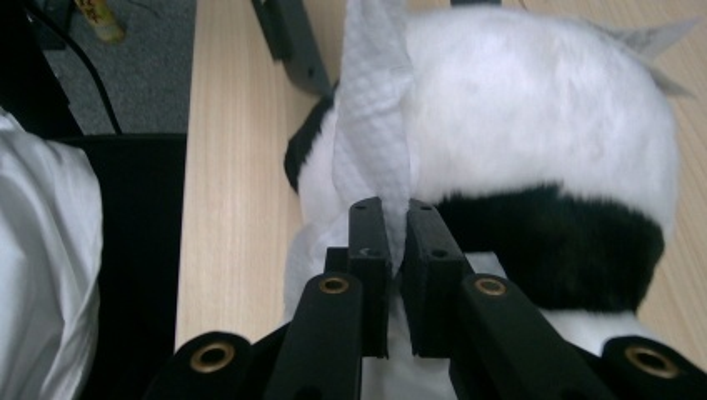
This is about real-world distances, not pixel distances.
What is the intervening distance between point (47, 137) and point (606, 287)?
0.55 metres

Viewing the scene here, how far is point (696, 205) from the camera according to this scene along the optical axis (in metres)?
0.24

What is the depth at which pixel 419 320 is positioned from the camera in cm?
7.6

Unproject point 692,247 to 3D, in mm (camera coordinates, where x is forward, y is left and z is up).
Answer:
(232, -219, -31)

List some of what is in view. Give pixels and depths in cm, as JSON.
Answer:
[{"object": "white wipe sheet", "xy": [376, 142], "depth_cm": 9.7}]

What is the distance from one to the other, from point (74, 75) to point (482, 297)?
1.25m

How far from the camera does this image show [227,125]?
22.4cm

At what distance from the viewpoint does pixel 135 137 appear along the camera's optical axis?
426 millimetres

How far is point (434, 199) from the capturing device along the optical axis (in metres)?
0.10

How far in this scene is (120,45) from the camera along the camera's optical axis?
3.387 ft

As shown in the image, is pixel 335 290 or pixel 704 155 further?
pixel 704 155

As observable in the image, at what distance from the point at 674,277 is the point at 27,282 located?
41.4 cm

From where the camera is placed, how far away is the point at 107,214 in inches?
12.42

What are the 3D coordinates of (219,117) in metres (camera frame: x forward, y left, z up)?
(0.225, 0.084, 0.052)

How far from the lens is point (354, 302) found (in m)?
0.06

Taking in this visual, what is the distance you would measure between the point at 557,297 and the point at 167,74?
1154mm

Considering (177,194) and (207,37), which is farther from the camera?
(177,194)

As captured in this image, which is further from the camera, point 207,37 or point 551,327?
point 207,37
